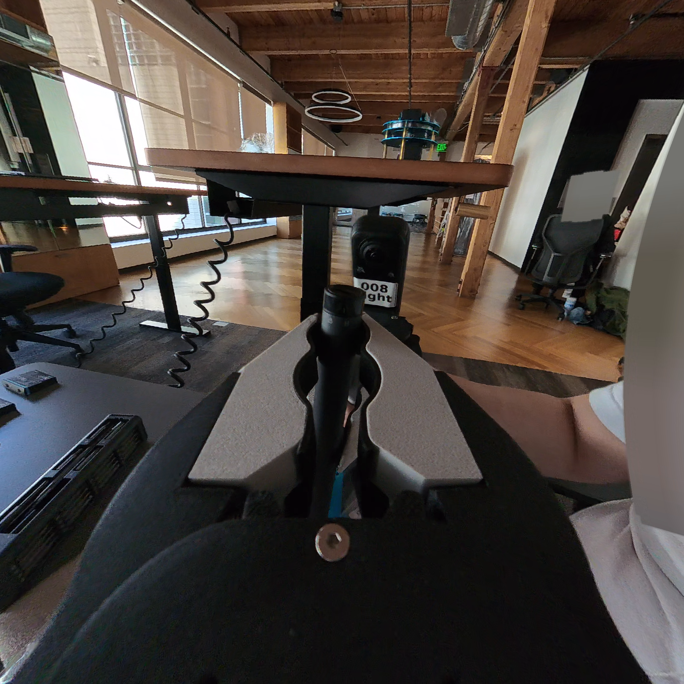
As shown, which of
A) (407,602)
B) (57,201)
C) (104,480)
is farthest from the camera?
(57,201)

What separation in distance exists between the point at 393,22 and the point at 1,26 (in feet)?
15.555

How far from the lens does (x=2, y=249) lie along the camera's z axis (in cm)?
165.4

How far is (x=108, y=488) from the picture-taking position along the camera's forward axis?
291mm

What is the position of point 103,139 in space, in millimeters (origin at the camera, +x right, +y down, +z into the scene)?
(-2755, -2335, 3315)

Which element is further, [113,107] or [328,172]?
[113,107]

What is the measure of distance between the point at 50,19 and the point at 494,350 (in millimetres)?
4797

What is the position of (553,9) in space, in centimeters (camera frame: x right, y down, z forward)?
(176.6, -278.6, 240.1)

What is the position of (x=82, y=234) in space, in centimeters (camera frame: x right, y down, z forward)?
(-242.3, -100.6, 268.0)

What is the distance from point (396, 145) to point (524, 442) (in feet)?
2.092

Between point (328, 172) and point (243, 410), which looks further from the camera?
point (328, 172)

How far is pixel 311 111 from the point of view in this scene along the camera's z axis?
14.180 feet

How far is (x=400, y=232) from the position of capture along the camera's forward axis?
8.38 inches

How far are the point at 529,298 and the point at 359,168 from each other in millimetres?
3768

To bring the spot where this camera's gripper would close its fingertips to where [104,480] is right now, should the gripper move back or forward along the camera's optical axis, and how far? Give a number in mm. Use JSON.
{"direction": "forward", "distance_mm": 135}

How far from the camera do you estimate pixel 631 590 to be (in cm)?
21.9

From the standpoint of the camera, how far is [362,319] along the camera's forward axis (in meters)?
0.123

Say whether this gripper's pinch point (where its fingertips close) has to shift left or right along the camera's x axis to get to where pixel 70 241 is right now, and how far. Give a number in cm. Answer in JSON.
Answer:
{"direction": "left", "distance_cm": 244.8}

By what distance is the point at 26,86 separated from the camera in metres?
2.137

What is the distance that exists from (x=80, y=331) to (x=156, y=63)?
145.28 inches

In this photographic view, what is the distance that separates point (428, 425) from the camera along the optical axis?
76 mm

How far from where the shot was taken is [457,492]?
62mm

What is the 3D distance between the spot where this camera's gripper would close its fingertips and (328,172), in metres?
0.515

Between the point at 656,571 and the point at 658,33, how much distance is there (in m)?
6.691

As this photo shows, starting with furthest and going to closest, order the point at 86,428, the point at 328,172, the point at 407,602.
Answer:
the point at 328,172
the point at 86,428
the point at 407,602

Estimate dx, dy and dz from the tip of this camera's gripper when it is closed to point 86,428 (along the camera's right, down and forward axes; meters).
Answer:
(-0.323, 0.124, 0.211)

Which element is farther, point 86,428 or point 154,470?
point 86,428
